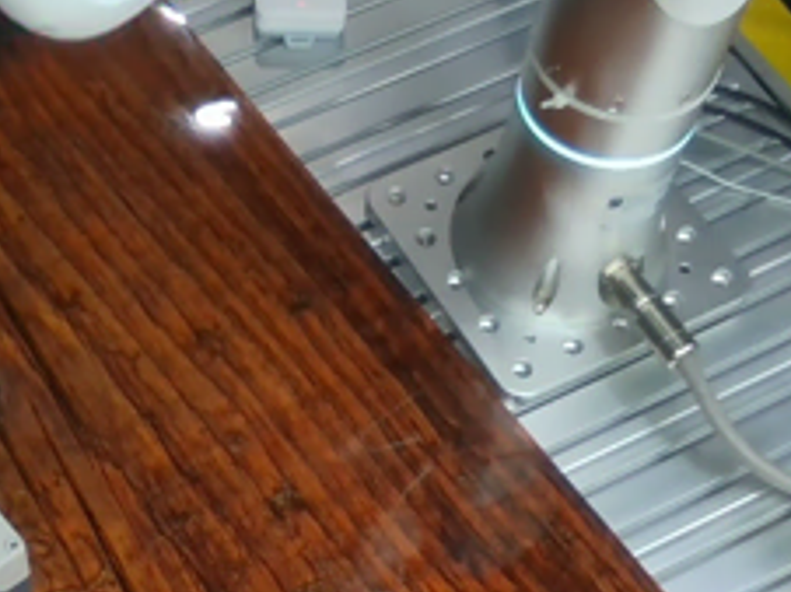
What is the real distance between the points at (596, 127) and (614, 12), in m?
0.092
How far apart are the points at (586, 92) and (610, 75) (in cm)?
2.4
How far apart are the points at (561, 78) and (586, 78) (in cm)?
2.1
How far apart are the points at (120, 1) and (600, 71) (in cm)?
47.8
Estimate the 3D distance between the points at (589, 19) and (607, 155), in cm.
10.5
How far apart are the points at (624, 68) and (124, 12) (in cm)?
47.1
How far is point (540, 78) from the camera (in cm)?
106.4
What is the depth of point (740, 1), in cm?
97.0
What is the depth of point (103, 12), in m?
0.637
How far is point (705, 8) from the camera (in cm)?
95.6
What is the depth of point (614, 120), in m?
1.041
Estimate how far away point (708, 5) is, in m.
0.954
